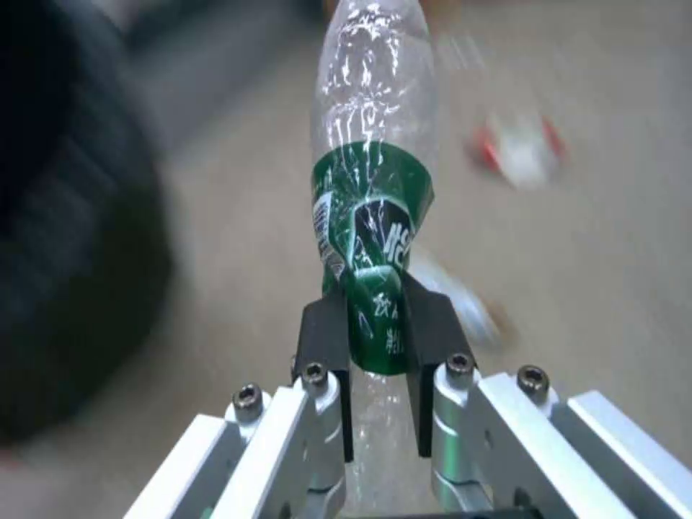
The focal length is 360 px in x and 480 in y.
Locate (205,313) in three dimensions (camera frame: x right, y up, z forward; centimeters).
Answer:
(-21.8, -6.6, 54.8)

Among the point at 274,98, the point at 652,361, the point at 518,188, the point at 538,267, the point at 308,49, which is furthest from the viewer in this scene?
the point at 308,49

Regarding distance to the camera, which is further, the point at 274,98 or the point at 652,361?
the point at 274,98

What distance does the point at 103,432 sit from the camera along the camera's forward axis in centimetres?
45.5

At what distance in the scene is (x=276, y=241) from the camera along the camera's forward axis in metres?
0.619

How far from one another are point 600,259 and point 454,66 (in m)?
0.569

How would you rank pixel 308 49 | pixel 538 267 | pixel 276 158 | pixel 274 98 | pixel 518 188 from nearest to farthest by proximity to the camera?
pixel 538 267, pixel 518 188, pixel 276 158, pixel 274 98, pixel 308 49

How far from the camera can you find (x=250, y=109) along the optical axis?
971mm

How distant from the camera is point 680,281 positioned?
0.438 meters

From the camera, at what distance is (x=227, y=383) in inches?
18.37

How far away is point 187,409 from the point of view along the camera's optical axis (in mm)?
453

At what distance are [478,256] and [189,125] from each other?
821 mm

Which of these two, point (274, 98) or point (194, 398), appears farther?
point (274, 98)

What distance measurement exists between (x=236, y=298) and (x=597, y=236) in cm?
53.9

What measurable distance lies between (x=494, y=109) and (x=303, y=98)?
485 millimetres

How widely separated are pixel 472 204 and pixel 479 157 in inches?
4.42

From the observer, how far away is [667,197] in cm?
52.3

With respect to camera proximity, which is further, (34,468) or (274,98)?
(274,98)

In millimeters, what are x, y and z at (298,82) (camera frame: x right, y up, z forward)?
(-137, 377, 1019)

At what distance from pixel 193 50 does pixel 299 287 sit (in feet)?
2.313

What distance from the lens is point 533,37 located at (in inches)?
36.37

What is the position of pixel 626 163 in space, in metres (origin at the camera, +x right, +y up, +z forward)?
(0.462, 0.115, 0.580)

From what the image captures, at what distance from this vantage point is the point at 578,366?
0.398 metres
